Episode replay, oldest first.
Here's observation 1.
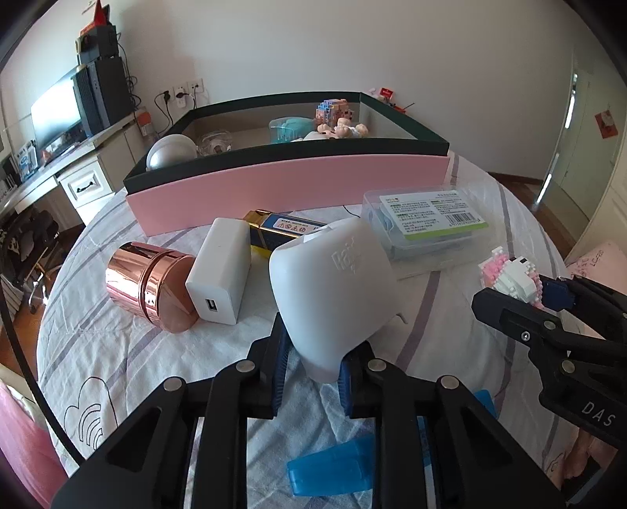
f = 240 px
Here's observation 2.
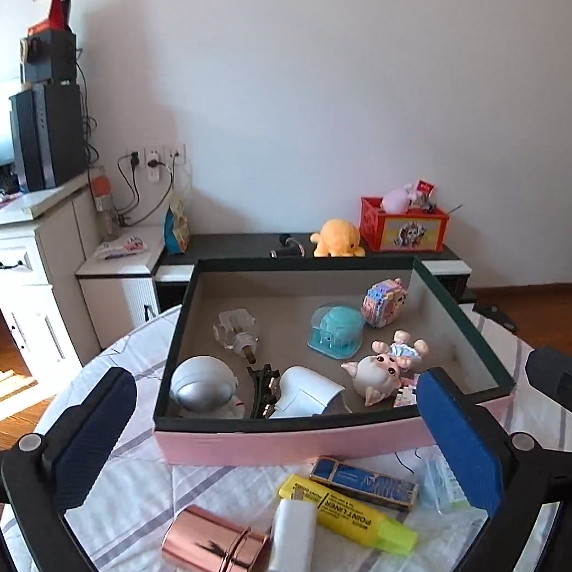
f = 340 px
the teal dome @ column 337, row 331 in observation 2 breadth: 0.051 m
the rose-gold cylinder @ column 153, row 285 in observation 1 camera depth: 0.100 m
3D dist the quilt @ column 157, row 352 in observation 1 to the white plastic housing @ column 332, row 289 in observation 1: 0.110 m
